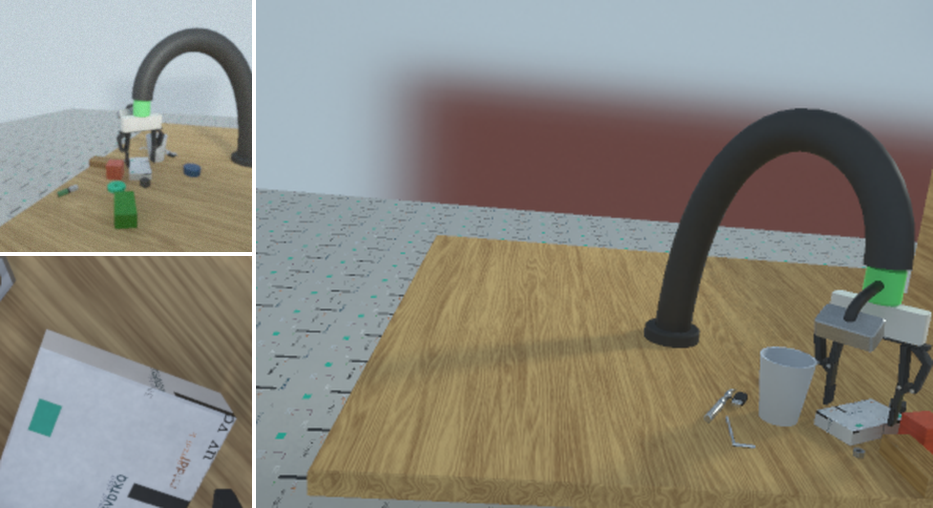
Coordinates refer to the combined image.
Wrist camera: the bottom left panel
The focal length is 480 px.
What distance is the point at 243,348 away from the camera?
155 millimetres

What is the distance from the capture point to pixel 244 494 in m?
0.17

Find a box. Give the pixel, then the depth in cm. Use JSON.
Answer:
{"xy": [88, 491], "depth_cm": 14.7}

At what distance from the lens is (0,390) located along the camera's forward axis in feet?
0.51

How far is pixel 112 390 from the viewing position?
0.443 ft

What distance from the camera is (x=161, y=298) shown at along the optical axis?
14.8cm

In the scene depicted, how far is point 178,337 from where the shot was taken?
0.15 m

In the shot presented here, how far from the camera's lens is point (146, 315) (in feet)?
0.49

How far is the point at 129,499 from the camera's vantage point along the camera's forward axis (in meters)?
0.15
